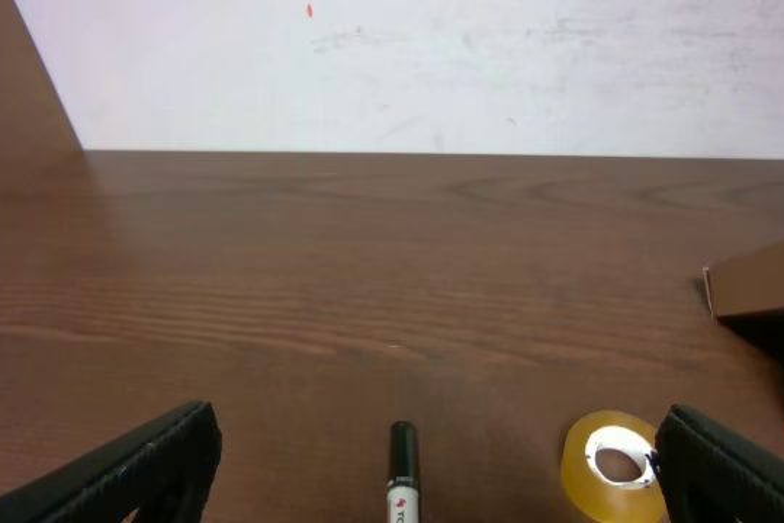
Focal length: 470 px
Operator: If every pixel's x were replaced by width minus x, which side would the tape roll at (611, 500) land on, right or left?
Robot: left
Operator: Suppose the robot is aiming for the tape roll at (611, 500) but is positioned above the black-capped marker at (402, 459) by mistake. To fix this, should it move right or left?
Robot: right
